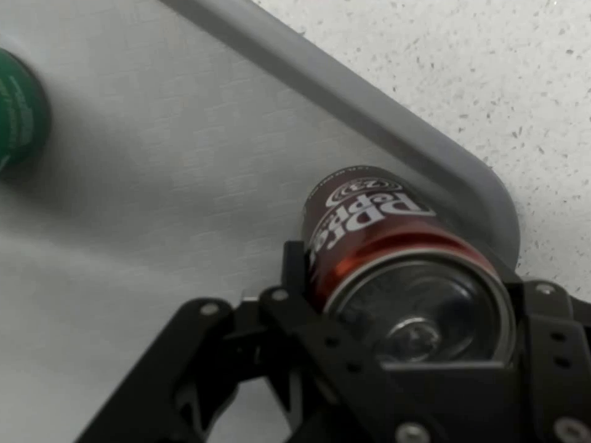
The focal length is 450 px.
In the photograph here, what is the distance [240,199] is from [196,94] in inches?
2.05

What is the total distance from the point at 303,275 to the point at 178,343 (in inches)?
2.04

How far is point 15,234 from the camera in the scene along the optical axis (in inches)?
8.76

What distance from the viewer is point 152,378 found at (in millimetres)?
92

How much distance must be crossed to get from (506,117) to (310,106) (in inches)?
3.57

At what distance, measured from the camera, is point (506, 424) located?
0.078 m

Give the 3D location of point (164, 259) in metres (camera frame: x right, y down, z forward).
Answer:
(-0.066, 0.019, 0.228)

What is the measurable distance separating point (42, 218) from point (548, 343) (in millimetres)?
218

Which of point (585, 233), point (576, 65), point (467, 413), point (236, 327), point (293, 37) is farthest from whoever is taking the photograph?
point (585, 233)

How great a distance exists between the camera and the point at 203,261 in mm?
228

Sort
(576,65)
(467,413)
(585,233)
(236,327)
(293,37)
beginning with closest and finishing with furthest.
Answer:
(467,413) → (236,327) → (293,37) → (576,65) → (585,233)

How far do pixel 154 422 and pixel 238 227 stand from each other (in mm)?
145

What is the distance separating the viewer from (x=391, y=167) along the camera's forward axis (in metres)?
0.211

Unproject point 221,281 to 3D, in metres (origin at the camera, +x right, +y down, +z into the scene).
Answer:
(-0.038, 0.031, 0.232)

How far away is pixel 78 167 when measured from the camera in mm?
211

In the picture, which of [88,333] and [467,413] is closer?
[467,413]

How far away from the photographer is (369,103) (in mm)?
186

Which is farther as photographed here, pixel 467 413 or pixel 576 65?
pixel 576 65

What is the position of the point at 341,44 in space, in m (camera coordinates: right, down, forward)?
(0.020, -0.077, 0.195)

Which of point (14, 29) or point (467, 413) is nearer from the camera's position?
point (467, 413)

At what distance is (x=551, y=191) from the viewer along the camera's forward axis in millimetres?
218

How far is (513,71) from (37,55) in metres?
0.208

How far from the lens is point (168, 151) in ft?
0.683
